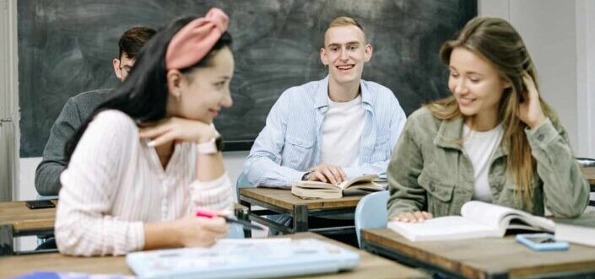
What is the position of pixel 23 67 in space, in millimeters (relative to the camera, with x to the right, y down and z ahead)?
(-1553, -406, 4148)

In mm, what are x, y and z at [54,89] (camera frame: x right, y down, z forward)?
(-1403, -287, 4230)

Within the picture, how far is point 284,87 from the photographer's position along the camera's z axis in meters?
4.80

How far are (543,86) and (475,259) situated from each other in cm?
389

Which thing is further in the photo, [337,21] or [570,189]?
[337,21]

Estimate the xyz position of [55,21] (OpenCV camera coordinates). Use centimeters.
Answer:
(-139, -68, 421)

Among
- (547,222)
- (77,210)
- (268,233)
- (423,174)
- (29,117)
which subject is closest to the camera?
(77,210)

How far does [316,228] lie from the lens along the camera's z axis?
3.38 metres

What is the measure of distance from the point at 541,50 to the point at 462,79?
3.24m

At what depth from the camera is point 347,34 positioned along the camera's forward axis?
381 centimetres

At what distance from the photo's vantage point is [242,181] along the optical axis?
371 centimetres

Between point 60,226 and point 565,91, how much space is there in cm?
416

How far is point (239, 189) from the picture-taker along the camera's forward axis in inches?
139

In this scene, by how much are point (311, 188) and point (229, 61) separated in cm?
134

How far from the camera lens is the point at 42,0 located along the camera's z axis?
13.6 feet

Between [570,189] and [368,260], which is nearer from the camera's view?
[368,260]

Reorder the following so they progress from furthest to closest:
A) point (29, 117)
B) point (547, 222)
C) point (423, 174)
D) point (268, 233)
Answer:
1. point (29, 117)
2. point (268, 233)
3. point (423, 174)
4. point (547, 222)

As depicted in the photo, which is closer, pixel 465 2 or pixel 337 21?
pixel 337 21

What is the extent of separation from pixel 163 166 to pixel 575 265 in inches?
39.3

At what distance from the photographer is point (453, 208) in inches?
92.6

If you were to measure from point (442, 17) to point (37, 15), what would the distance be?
280 cm

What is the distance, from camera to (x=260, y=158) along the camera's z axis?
11.7 ft

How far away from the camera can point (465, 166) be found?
2350 mm
